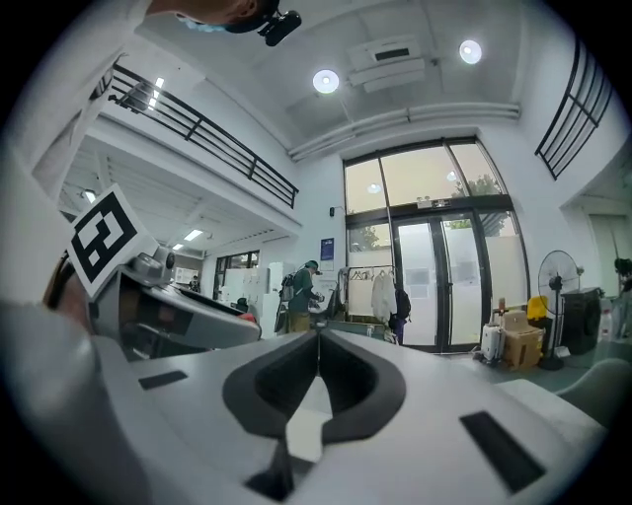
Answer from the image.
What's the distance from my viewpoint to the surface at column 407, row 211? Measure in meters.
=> Maybe 2.55m.
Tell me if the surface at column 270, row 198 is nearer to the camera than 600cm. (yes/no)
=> yes
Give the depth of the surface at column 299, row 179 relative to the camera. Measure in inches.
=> Estimated at 149in.
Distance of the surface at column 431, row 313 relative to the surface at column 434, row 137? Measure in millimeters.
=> ~3800mm
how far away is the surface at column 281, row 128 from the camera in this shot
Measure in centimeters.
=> About 303cm.
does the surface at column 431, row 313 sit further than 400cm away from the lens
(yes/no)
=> no
